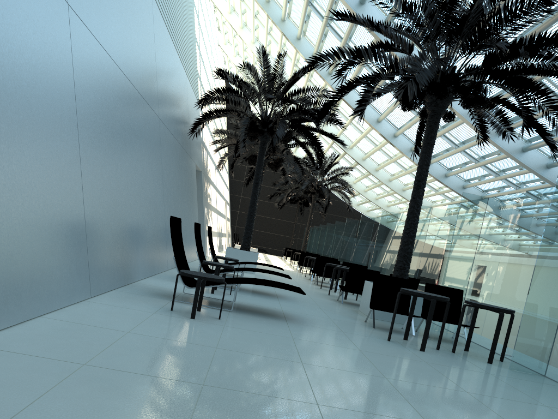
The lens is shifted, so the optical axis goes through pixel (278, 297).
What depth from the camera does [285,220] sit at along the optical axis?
39.3 metres

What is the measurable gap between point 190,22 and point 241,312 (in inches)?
547

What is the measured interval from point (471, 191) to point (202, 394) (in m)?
20.7

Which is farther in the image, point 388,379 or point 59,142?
point 59,142

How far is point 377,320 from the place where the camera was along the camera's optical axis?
895cm

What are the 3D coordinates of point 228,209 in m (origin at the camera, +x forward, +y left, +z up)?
(36.37, 3.86, 6.75)

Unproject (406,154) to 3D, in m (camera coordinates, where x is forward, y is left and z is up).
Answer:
(20.68, -5.56, 6.26)

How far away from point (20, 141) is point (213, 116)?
10838mm

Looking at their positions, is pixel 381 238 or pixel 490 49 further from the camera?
pixel 381 238

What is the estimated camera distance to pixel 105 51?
660 cm

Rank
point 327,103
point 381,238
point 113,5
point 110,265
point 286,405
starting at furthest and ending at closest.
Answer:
point 381,238 → point 327,103 → point 113,5 → point 110,265 → point 286,405

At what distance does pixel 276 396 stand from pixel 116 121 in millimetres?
5452

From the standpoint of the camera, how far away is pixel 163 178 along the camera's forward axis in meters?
10.5

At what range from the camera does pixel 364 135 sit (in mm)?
23102

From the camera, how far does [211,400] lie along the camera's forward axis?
3.05m

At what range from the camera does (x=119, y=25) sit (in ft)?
24.0

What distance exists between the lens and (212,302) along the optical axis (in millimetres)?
7200

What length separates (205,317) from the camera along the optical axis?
5.88 m

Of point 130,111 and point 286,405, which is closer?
point 286,405

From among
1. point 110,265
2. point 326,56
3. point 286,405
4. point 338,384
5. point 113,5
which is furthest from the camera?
point 326,56

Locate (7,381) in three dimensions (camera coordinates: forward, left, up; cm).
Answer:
(272, 155, -48)

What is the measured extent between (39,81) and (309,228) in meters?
24.1

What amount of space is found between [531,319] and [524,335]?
0.22 meters
